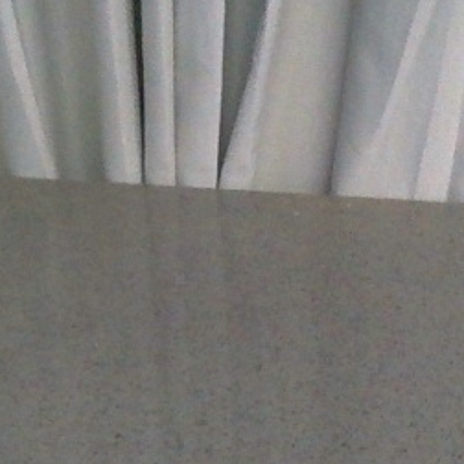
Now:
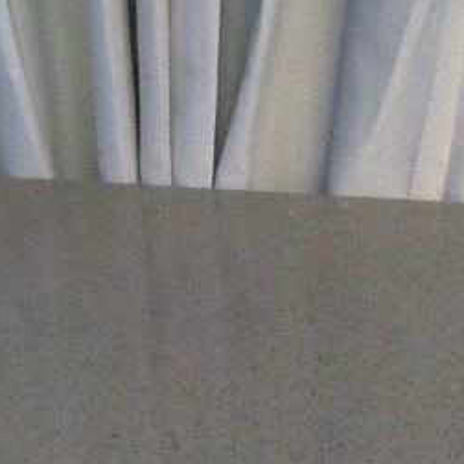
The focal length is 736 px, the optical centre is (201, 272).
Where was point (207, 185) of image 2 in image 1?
[211, 184]
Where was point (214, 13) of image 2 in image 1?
[219, 14]
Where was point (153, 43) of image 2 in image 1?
[158, 43]
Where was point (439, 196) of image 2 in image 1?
[443, 196]
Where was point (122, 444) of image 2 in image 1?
[126, 443]
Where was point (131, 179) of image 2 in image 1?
[136, 179]
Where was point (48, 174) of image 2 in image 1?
[53, 173]
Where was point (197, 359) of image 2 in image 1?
[202, 359]
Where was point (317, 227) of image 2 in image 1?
[321, 227]
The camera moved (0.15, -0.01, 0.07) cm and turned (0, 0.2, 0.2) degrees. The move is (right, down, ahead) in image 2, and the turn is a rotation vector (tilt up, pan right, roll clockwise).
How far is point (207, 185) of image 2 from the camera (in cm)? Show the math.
In image 1: (211, 184)
Lens distortion: small
With the camera's turn undone = (211, 184) rotated by (0, -0.2, -0.2) degrees = (208, 184)
Parallax in x = 208 - 207 = 1 px, too small to triangulate
Depth ≈ 66.4 cm
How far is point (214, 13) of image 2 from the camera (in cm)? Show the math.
In image 1: (219, 14)
Lens distortion: small
With the camera's turn undone = (219, 14) rotated by (0, -0.2, -0.2) degrees = (216, 14)
Parallax in x = 216 - 214 = 2 px, too small to triangulate
Depth ≈ 56.2 cm
